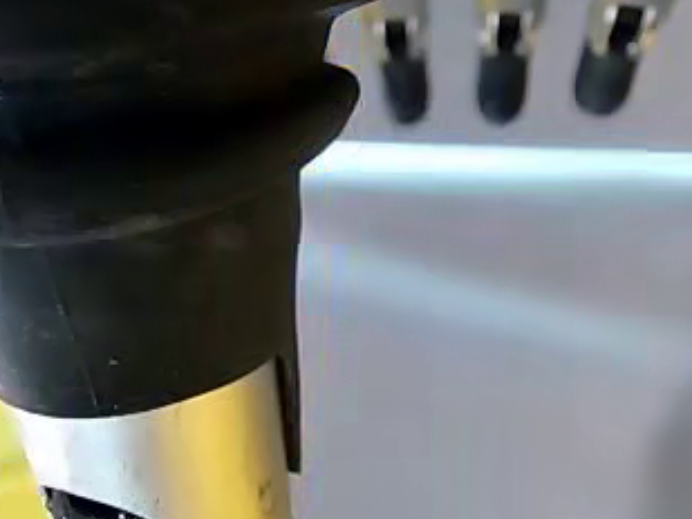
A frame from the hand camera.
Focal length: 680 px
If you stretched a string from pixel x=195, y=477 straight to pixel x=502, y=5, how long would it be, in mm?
136
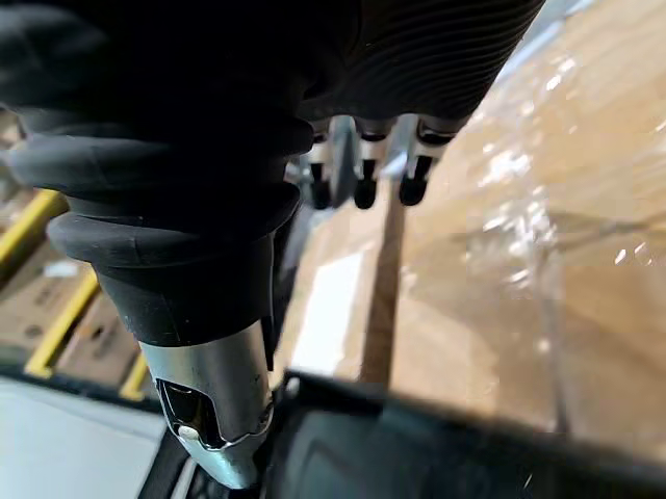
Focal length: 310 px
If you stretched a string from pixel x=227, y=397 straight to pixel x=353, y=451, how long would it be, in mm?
72
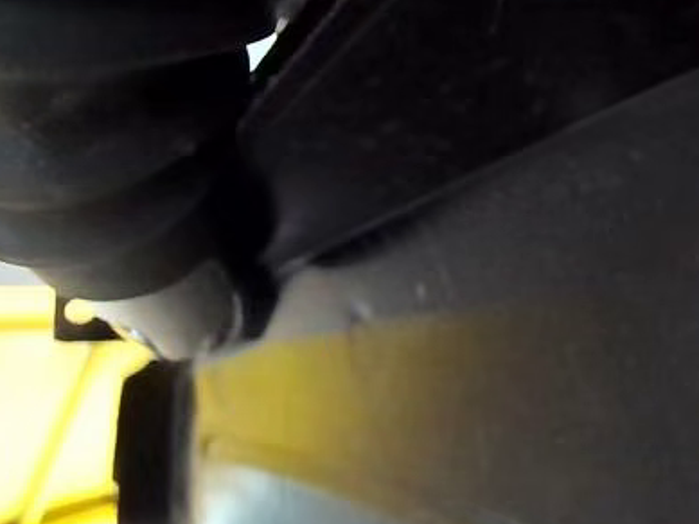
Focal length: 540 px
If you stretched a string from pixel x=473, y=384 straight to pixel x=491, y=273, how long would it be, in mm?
32
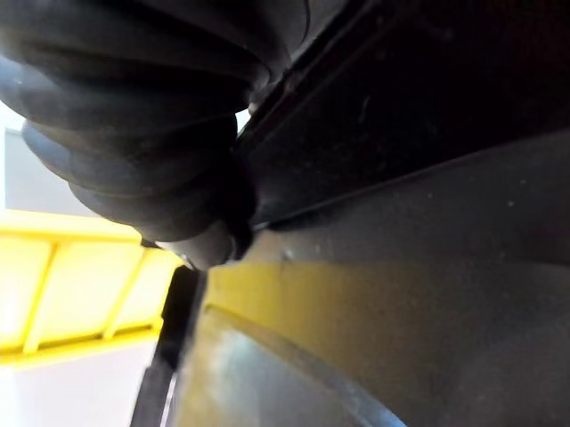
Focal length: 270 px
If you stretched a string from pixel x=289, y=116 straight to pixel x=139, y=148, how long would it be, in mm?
36
